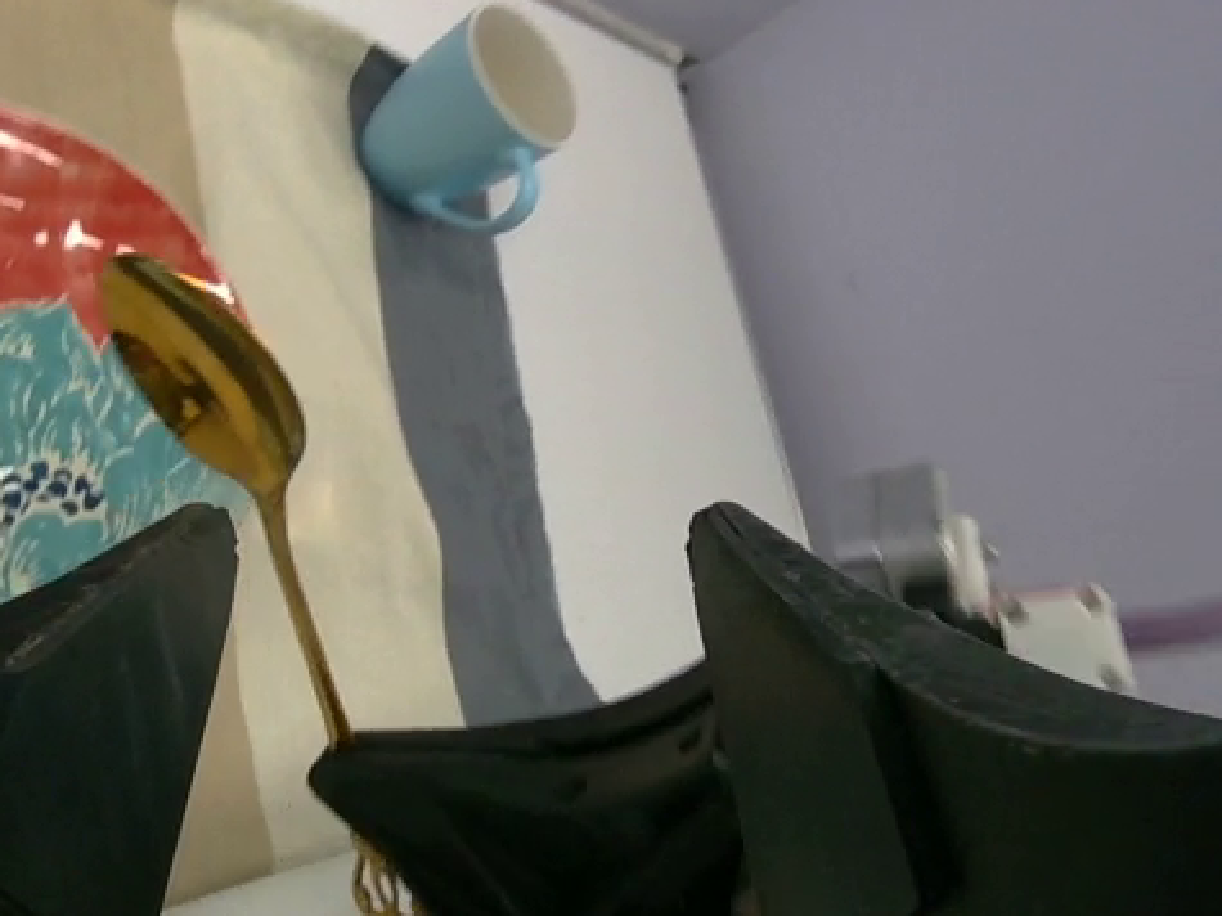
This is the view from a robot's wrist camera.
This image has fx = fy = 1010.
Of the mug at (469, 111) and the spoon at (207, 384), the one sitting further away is the mug.
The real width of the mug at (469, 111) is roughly 11.5 cm.
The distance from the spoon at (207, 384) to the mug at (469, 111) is 31.0 cm.
